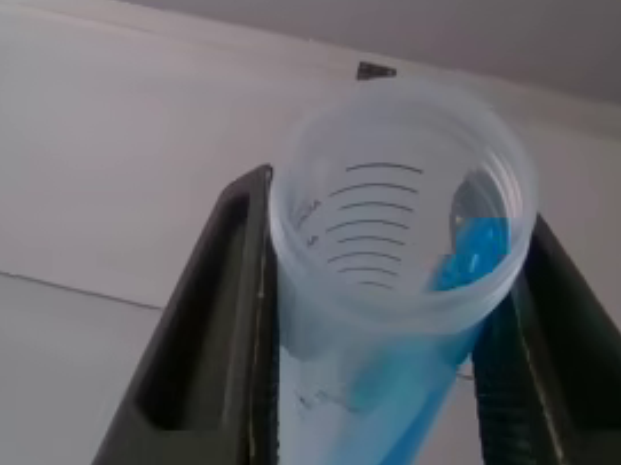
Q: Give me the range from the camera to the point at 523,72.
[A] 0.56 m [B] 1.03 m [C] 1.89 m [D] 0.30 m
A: [B] 1.03 m
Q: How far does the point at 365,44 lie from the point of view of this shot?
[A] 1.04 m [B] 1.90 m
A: [A] 1.04 m
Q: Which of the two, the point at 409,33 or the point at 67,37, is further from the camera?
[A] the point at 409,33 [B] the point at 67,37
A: [A] the point at 409,33
